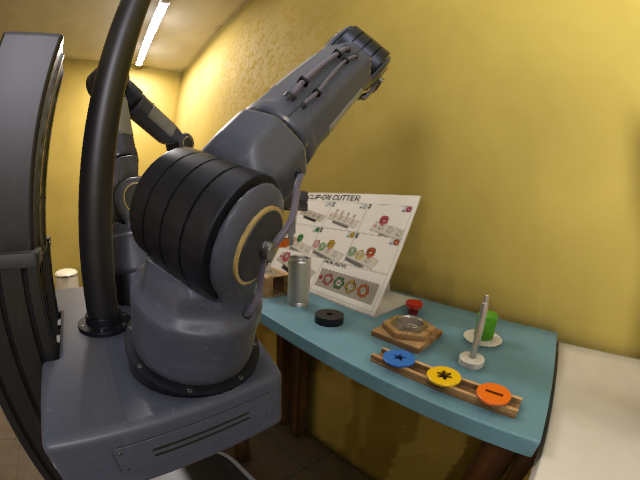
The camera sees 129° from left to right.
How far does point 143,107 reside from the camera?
56.8 centimetres

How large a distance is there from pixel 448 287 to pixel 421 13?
814mm

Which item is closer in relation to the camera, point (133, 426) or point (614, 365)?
point (133, 426)

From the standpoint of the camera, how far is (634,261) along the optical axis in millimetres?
318

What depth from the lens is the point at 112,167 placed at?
11.94 inches

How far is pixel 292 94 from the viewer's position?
0.815 feet

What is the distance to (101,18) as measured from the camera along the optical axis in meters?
1.254

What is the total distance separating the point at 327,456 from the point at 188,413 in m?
1.084

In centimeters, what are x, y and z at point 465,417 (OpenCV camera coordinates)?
(17.1, 20.9, 25.7)

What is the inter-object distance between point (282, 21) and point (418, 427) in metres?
1.835

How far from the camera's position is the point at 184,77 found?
250.0 cm

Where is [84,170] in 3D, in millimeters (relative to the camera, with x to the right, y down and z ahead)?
(-306, -90, 271)

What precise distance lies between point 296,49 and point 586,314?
1.392 m

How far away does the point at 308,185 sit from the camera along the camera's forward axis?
3.418 feet

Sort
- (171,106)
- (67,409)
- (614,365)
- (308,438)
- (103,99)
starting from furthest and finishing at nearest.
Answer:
(171,106)
(308,438)
(614,365)
(103,99)
(67,409)

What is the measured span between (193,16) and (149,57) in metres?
0.911

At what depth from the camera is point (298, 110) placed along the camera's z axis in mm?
256

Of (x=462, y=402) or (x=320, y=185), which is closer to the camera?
(x=462, y=402)

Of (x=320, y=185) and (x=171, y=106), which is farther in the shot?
(x=171, y=106)

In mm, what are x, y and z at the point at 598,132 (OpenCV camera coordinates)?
(589, -227, 359)

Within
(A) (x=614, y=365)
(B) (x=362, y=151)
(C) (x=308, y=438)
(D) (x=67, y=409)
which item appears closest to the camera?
(D) (x=67, y=409)

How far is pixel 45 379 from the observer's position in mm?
170

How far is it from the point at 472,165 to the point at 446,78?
25.3cm
